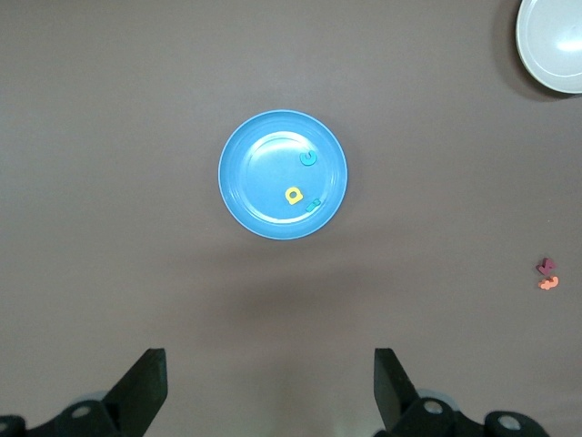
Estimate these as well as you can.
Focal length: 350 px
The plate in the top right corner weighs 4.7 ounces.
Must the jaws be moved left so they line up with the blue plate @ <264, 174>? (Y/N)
Y.
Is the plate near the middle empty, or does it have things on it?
It has small items on it
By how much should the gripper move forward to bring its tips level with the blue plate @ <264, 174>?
About 40.3 cm.
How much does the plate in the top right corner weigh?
4.7 ounces
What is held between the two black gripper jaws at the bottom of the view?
Nothing
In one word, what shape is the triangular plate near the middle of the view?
Round
